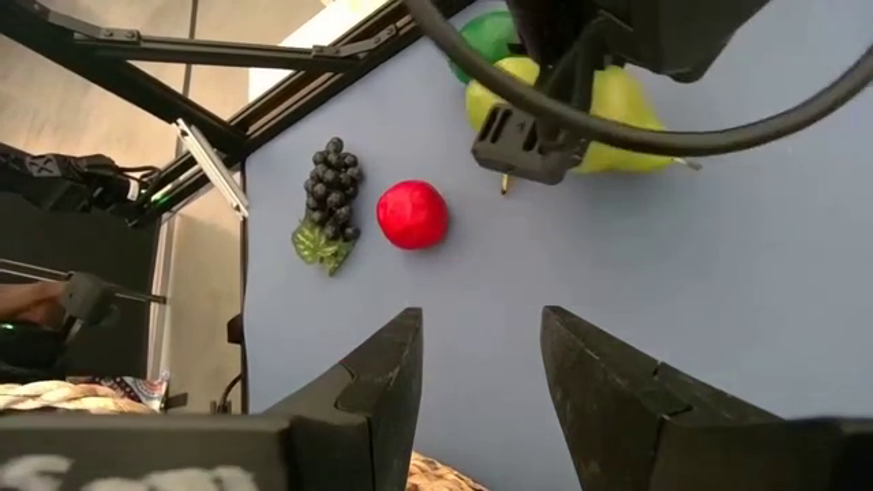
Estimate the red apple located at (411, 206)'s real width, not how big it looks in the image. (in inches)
approx. 2.6 inches
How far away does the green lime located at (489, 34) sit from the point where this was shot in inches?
approx. 16.2 inches
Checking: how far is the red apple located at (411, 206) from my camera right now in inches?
approx. 15.7 inches
